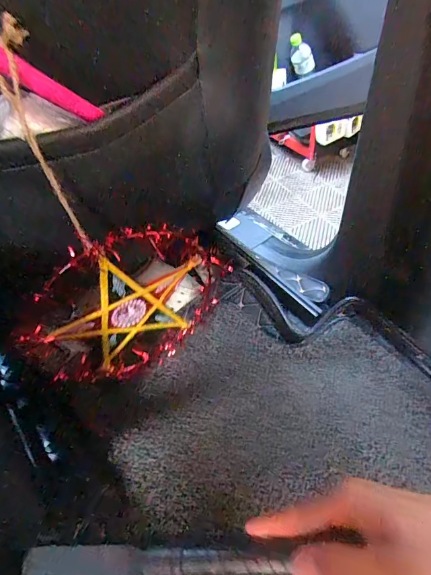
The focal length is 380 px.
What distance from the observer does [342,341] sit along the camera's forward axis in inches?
24.18

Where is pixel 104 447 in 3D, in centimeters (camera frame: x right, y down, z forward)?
(-15.6, 22.7, 56.6)

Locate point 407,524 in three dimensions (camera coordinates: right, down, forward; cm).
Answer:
(13.2, 16.3, 25.5)

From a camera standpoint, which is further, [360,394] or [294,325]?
[294,325]

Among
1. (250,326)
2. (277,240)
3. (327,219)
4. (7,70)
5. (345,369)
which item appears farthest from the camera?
(327,219)

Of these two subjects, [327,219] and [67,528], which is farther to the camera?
[327,219]

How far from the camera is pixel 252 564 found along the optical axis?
30.1 centimetres

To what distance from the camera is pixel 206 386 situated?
630 mm

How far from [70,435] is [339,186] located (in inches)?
73.45

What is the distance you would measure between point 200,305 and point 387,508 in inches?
18.57

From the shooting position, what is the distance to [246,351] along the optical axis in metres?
0.654

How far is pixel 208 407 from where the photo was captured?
0.606m

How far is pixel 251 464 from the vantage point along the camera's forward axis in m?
0.546

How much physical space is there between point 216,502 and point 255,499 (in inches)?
2.06

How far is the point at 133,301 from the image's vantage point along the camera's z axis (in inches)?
19.32

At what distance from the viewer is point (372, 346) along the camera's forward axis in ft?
2.011

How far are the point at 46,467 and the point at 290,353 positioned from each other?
0.379 meters

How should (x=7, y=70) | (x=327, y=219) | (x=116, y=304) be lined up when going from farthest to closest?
(x=327, y=219)
(x=116, y=304)
(x=7, y=70)

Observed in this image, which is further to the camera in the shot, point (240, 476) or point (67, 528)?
point (240, 476)

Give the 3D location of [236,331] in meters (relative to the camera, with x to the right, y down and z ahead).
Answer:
(0.038, 0.077, 0.670)

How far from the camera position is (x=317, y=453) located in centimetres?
54.1

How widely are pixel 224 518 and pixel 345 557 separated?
0.919ft

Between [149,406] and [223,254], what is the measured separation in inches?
11.20
